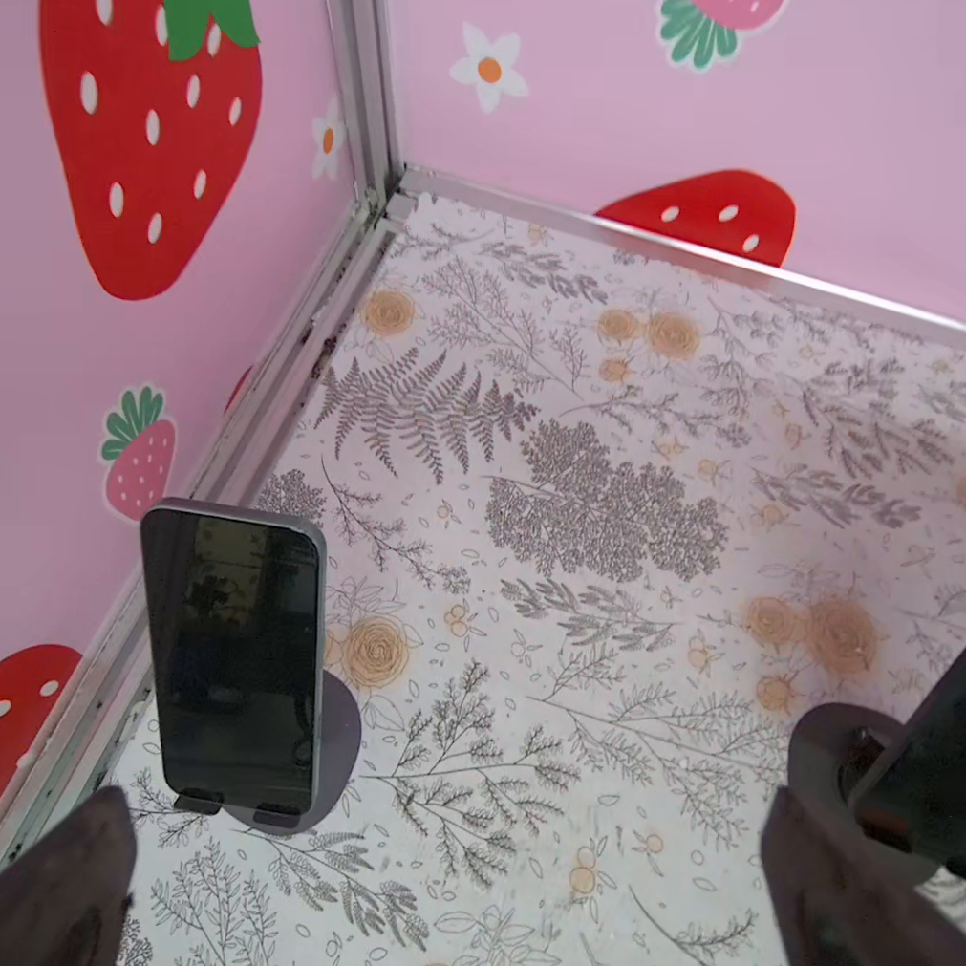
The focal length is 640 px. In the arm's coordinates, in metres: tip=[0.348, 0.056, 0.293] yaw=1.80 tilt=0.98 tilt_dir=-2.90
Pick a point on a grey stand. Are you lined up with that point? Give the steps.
Grey stand: pixel (342, 734)
Where the gripper would land if lowered vertically: (457, 837)
Error right in the picture ~ -0.066 m
Error up in the picture ~ 0.049 m
Picture right, in the arm's axes = (cos(yaw), sin(yaw)) = (cos(1.80), sin(1.80)) = (-0.227, 0.974)
Picture up, in the arm's axes = (-sin(yaw), cos(yaw)) = (-0.974, -0.227)
Move = error right * picture right + error up * picture up = -0.066 * (-0.227, 0.974) + 0.049 * (-0.974, -0.227) = (-0.033, -0.075) m
New position = tip + move = (0.348, 0.056) + (-0.033, -0.075) = (0.315, -0.019) m
Length of the move = sqrt((-0.033)**2 + (-0.075)**2) = 0.082 m
Lined up (within 0.02 m)? 0.082 >= 0.02, so no
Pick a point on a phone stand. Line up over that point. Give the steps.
Phone stand: pixel (839, 734)
Where the gripper would land if lowered vertically: (457, 837)
Error right in the picture ~ 0.217 m
Error up in the picture ~ 0.047 m
Picture right, in the arm's axes = (cos(yaw), sin(yaw)) = (cos(1.80), sin(1.80)) = (-0.227, 0.974)
Picture up, in the arm's axes = (-sin(yaw), cos(yaw)) = (-0.974, -0.227)
Move = error right * picture right + error up * picture up = 0.217 * (-0.227, 0.974) + 0.047 * (-0.974, -0.227) = (-0.095, 0.201) m
New position = tip + move = (0.348, 0.056) + (-0.095, 0.201) = (0.253, 0.257) m
Length of the move = sqrt((-0.095)**2 + 0.201**2) = 0.222 m
Lined up before the move (within 0.02 m)? 0.222 >= 0.02, so no
